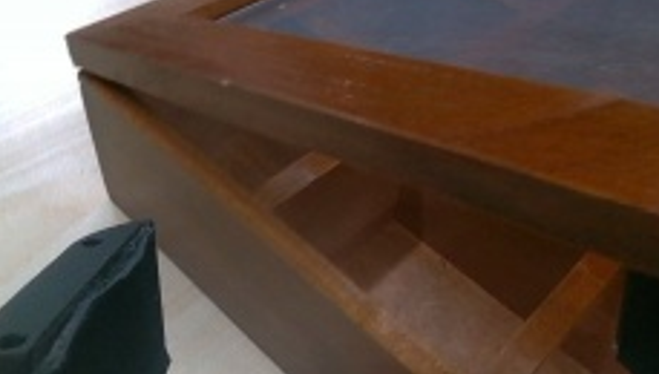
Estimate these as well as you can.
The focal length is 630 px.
(1) Guess how far point (x=484, y=309) is from the lens.
Solution: Roughly 0.189 m from the viewpoint.
(2) Guess how far the box at (x=326, y=346) is from the lens.
Solution: Roughly 0.140 m from the viewpoint.
(3) Guess how far point (x=18, y=309) is from the lens.
Solution: Roughly 0.069 m from the viewpoint.
(4) Guess how far point (x=240, y=87) is from the lens.
Solution: Roughly 0.110 m from the viewpoint.
(5) Guess how far point (x=269, y=110) is from the lens.
Solution: Roughly 0.107 m from the viewpoint.
